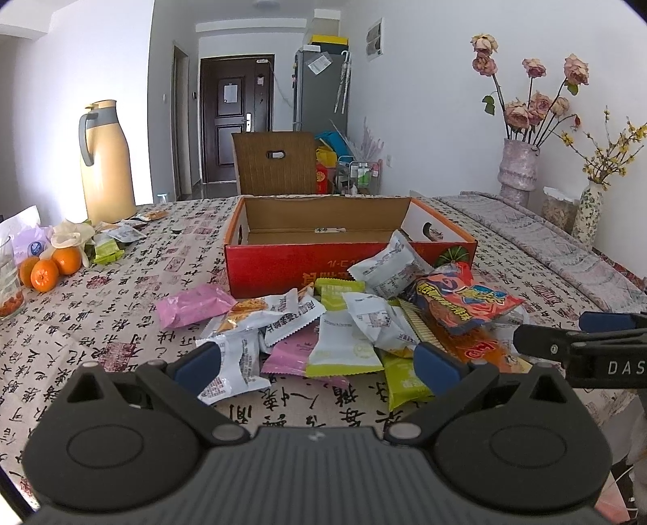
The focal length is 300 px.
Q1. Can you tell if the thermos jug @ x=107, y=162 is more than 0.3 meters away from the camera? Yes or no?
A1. Yes.

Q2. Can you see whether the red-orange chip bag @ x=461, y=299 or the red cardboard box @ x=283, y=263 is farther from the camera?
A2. The red cardboard box.

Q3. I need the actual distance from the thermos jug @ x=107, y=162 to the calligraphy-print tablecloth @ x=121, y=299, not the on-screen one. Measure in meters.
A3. Roughly 0.430 meters.

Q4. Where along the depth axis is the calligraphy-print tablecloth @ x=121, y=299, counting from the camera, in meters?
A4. Roughly 0.340 meters.

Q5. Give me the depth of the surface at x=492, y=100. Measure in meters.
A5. Roughly 0.662 meters.

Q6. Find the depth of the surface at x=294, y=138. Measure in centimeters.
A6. Roughly 131.6 centimeters.

